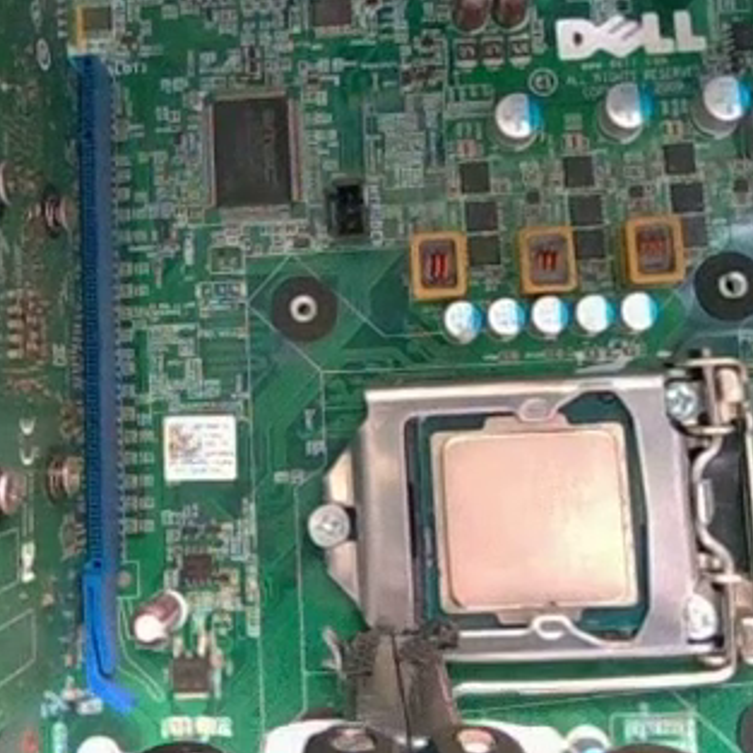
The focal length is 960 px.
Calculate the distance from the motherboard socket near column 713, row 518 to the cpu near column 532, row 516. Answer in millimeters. 31 millimeters.
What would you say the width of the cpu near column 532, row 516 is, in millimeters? 32 millimeters.
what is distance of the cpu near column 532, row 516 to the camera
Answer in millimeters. 157 millimeters.
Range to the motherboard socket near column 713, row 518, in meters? 0.158 meters.
